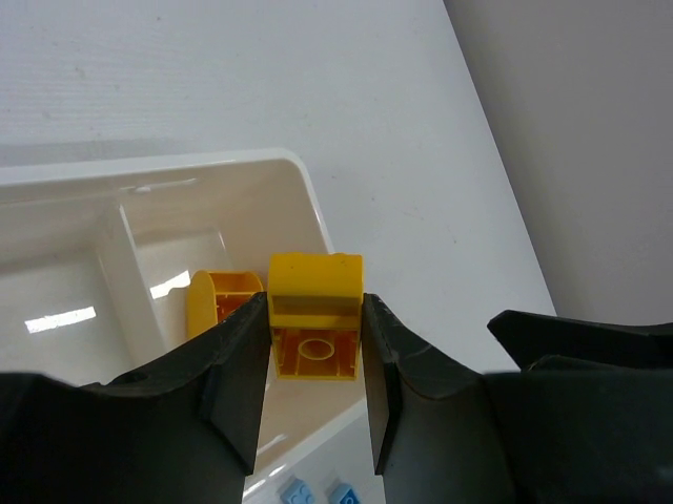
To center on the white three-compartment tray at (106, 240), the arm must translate left.
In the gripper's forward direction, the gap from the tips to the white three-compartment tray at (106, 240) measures 56 millimetres.
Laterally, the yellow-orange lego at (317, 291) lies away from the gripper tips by 1 millimetre left.
